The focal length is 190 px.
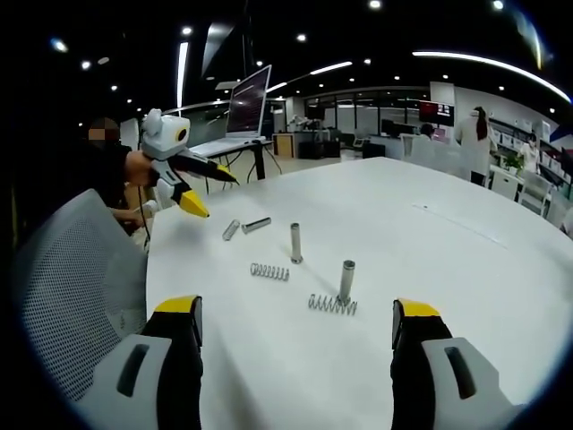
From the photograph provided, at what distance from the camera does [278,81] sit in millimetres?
4664

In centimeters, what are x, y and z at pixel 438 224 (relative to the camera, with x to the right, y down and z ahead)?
(31.4, 1.3, 32.5)

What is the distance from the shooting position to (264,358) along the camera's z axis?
14.0cm

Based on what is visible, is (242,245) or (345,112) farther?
(345,112)

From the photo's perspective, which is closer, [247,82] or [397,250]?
[397,250]

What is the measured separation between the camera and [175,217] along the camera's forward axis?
1.412 ft

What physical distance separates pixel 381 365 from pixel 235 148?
56.0cm

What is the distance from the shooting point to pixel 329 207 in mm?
425

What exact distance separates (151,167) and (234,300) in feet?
0.795

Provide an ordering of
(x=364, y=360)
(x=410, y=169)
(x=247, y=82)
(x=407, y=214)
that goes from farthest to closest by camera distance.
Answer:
(x=410, y=169) → (x=247, y=82) → (x=407, y=214) → (x=364, y=360)

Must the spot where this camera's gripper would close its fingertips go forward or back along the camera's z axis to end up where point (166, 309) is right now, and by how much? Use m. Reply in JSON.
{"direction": "back", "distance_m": 0.047}

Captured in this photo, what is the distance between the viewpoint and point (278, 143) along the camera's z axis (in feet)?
16.484

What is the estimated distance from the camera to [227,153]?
49.7 centimetres

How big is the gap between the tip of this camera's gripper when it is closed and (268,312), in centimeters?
8.5

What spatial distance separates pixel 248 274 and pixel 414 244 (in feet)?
0.895

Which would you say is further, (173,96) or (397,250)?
(173,96)

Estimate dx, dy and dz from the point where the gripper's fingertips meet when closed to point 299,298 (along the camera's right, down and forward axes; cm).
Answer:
(0.3, 3.2, 8.1)

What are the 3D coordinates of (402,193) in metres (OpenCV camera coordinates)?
(0.321, -0.075, 0.493)

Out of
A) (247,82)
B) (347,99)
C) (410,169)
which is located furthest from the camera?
(347,99)

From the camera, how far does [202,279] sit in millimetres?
236

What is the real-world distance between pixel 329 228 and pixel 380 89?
19.423 feet

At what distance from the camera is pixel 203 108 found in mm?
4692

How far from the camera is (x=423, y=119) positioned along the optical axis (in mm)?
2322

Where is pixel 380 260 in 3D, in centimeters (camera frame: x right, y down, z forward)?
(12.8, 6.2, 25.5)

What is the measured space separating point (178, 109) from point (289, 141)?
3710mm

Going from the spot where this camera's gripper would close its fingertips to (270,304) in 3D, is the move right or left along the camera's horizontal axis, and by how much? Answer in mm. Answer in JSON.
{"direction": "left", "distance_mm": 31}

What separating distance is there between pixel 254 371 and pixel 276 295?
99mm
